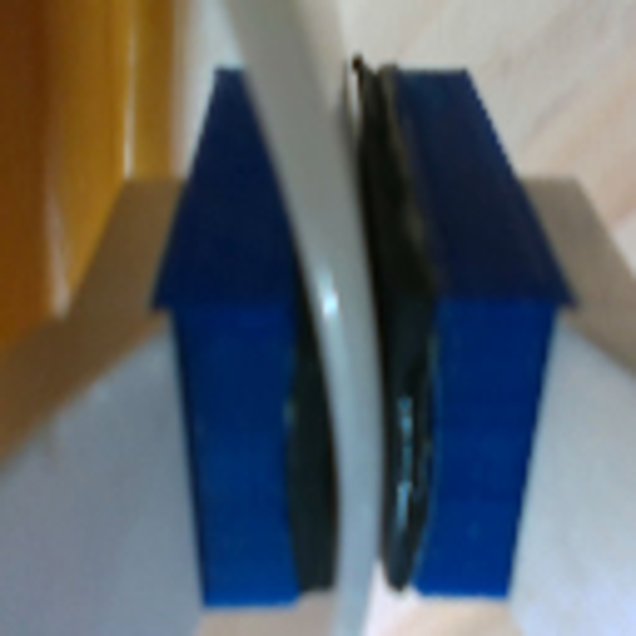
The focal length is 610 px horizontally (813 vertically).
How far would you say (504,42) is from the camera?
0.425 feet
